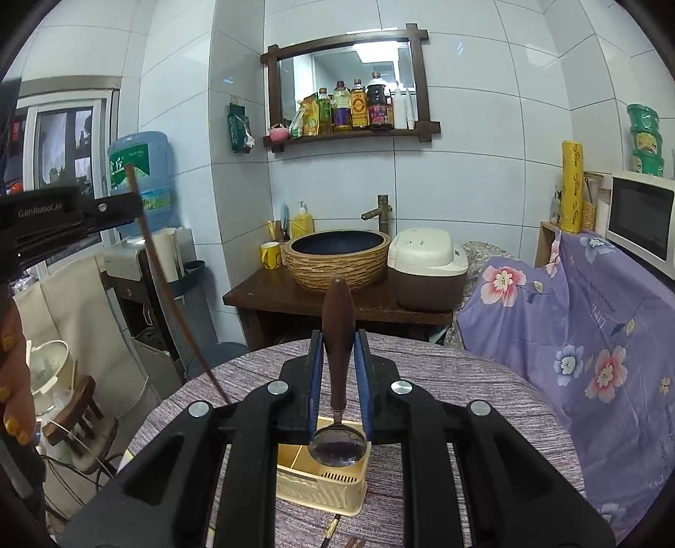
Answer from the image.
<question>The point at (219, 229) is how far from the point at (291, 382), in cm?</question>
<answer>90.9 cm.</answer>
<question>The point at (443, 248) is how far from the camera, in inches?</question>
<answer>25.3 in.</answer>
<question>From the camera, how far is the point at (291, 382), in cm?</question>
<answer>8.2 cm.</answer>
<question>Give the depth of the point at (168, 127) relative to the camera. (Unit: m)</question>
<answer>0.760 m.</answer>
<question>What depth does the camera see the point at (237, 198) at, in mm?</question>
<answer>954 mm.</answer>
